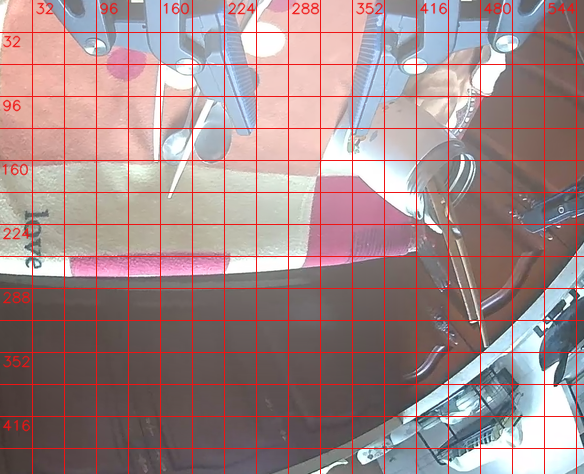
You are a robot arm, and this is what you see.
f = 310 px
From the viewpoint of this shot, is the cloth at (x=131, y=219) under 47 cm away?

yes

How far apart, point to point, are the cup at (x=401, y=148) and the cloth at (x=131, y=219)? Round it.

25 cm

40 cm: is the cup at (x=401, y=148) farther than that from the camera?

no

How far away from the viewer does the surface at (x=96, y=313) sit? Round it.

83 cm

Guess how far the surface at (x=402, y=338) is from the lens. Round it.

99 cm

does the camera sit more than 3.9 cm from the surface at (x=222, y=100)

yes

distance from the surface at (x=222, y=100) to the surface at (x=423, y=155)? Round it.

20 cm

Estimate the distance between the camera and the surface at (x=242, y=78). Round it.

9 cm

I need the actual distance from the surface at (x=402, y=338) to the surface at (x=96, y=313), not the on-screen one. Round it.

100 cm

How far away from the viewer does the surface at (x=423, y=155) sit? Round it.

24 cm

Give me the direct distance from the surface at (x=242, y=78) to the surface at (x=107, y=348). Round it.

93 cm

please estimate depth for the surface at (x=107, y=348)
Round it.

76 cm

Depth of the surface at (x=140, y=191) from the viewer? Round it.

26 cm

